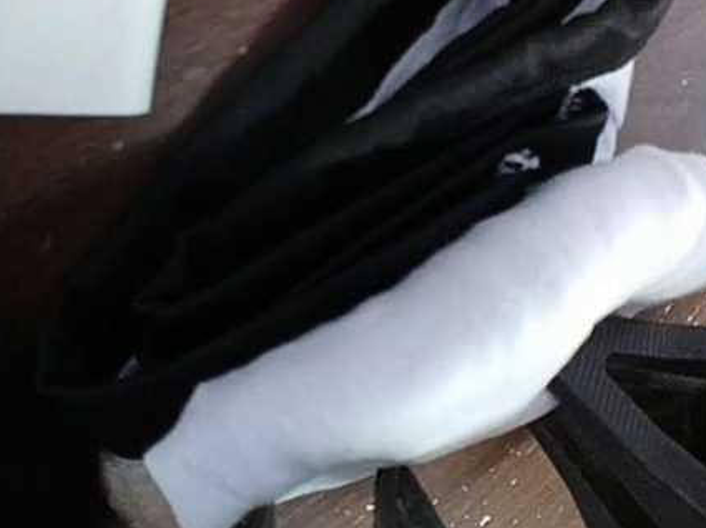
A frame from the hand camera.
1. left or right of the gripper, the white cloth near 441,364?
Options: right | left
right
